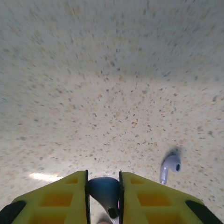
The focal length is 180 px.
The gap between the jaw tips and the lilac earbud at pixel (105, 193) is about 1.1 cm.
